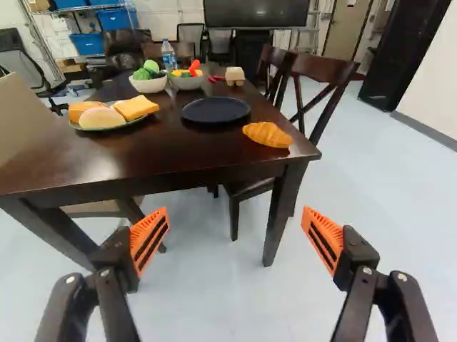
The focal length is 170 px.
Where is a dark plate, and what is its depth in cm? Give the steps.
Position in the image: (216, 111)
Edges: (182, 110), (250, 110)
Size in pixels = 250 - 182 = 68 px
Real size ≈ 24.4 cm
Distance = focal length · real size / size in pixels = 170 · 24.4 / 68 = 61.0 cm
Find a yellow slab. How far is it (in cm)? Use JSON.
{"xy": [136, 106], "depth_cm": 56.9}
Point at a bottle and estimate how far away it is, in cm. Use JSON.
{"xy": [168, 55], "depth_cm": 82.1}
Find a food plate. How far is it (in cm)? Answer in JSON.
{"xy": [108, 127], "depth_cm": 50.2}
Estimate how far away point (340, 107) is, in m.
2.657
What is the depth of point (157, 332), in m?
0.682
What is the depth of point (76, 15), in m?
2.984
